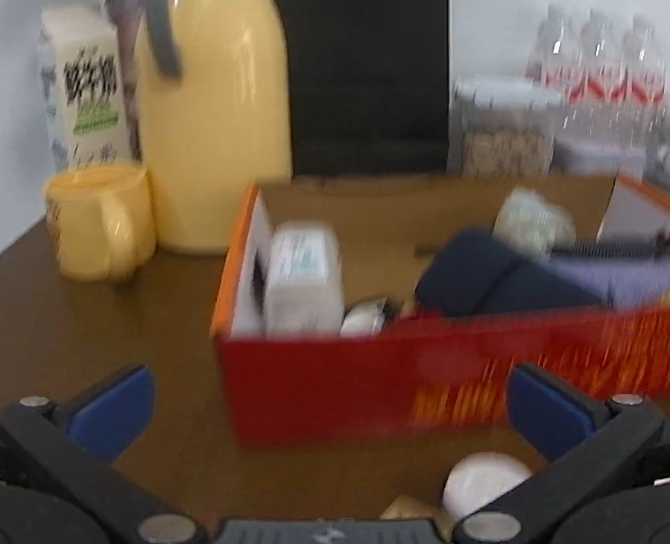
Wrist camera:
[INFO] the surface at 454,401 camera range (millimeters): 260
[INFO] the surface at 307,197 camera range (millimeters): 446
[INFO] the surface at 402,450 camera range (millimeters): 267
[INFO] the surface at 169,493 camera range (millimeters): 241
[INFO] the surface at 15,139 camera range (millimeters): 697
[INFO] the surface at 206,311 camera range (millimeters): 396
